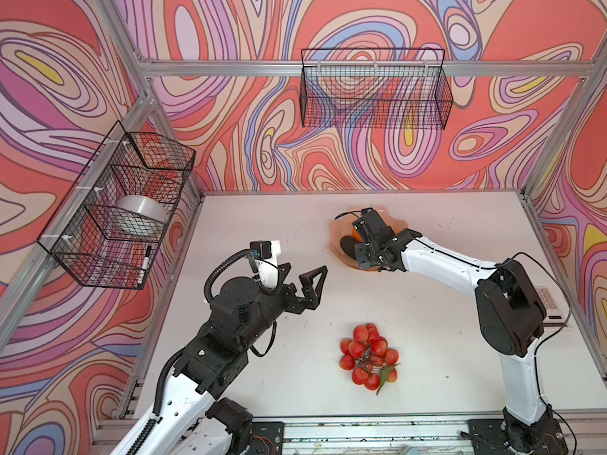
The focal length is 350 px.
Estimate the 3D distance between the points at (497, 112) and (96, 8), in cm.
107.3
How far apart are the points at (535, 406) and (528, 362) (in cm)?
12.5
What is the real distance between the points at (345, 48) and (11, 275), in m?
0.853
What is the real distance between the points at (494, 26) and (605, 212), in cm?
55.7
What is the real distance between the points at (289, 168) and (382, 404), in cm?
78.8
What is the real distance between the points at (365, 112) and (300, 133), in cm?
21.8
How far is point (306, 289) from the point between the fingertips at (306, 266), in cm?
10.2
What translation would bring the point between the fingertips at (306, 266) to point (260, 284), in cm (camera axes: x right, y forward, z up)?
-6.7, -10.9, -1.9
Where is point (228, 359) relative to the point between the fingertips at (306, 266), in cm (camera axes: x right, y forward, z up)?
-9.2, -20.4, -11.5
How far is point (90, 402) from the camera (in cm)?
74.4
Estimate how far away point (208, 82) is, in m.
0.972
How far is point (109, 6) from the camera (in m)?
0.792
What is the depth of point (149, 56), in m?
0.909
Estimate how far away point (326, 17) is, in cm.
86.5
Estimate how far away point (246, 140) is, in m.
1.121
